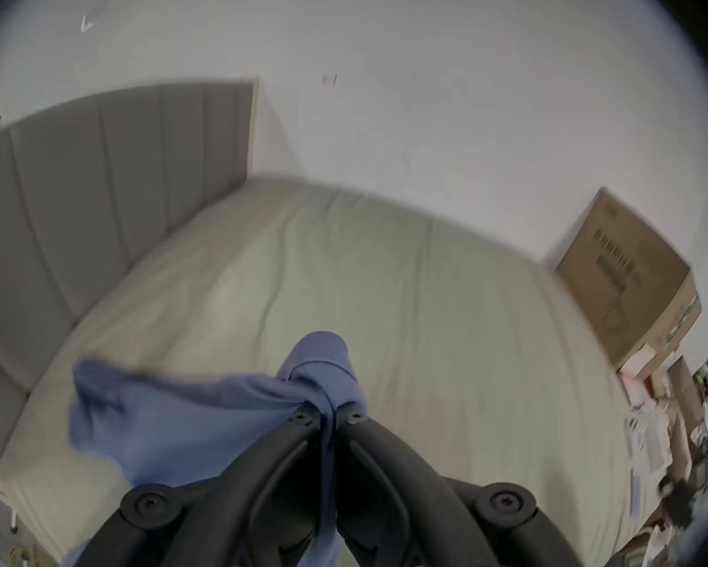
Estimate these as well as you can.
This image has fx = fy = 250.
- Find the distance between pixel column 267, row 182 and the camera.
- 32.3 inches
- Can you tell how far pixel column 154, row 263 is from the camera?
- 15.2 inches
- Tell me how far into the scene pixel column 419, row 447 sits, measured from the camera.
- 10.7 inches
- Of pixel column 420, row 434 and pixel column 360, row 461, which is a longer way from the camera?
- pixel column 420, row 434
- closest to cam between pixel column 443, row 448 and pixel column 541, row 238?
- pixel column 443, row 448
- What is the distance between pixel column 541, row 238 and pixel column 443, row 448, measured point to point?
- 44.4 inches
